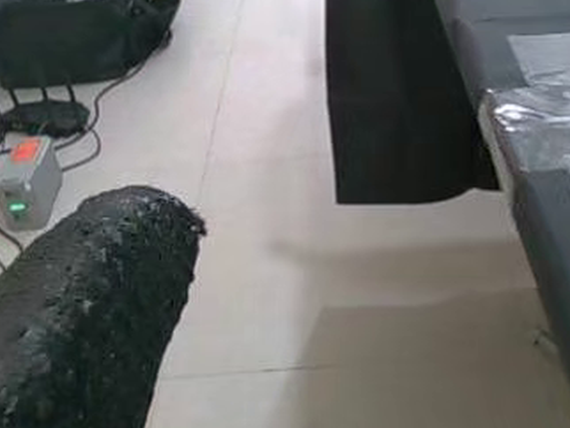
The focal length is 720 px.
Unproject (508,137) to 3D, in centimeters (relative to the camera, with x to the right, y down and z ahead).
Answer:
(8.6, -2.9, 26.9)

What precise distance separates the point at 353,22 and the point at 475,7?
59.3cm

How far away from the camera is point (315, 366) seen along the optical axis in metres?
1.124

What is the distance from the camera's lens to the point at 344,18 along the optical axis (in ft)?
3.104

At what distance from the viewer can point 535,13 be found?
1.162 ft

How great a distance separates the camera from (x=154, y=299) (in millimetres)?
90

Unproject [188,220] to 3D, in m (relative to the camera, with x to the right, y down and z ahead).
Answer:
(-0.013, 0.001, 0.103)

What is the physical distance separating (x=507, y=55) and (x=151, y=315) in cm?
27.3

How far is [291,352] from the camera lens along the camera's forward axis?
1152 mm

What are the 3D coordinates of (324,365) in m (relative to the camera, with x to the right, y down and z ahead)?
(0.062, 0.228, 1.125)

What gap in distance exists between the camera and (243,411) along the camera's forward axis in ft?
3.536

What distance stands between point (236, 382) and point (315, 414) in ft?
0.442

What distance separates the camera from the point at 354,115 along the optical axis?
1023 millimetres

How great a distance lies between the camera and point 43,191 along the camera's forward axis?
1477mm

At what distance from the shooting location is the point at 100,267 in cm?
7.8
